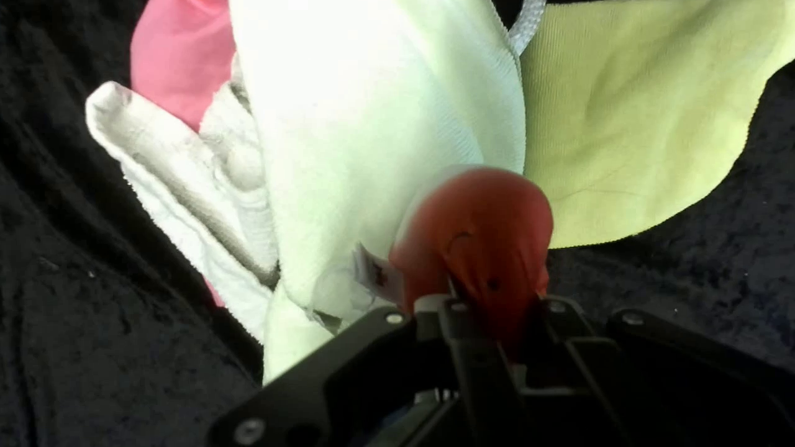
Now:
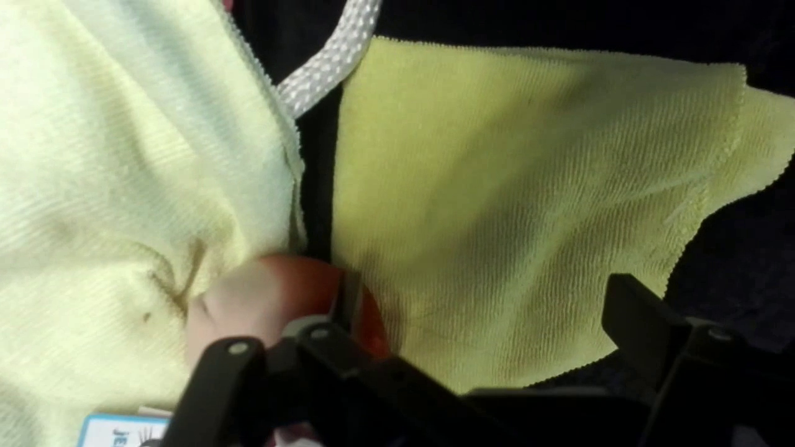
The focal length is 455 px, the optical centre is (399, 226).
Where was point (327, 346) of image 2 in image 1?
on the gripper
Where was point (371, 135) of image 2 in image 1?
[550, 66]
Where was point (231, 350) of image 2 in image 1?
on the gripper
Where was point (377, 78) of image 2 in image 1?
[551, 27]
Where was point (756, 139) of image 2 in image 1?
out of view
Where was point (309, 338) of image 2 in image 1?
on the gripper
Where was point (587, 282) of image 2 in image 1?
[701, 137]
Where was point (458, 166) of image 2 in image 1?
[608, 76]
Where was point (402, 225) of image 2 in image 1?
[576, 123]
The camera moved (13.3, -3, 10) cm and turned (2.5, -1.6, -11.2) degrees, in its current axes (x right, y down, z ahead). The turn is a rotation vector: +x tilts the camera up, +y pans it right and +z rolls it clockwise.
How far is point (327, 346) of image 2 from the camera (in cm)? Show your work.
In image 1: it moves with the camera, so can't triangulate
Depth ≈ 10.9 cm
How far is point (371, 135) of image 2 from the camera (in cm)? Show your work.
In image 1: (550, 66)
Lens distortion: small
Corrected for the turn = (550, 66) rotated by (-2.5, 1.6, 11.2) degrees = (588, 120)
Parallax in x = 588 - 371 = 217 px
Pixels from centre = 588 - 399 = 189 px
Depth = (focal length · move right - pixels from centre · move ahead) / parallax = (455 · 13.3 - 189 · 10) / 217 = (6051.5 - 1890) / 217 = 4161.5 / 217 = 19.2 cm
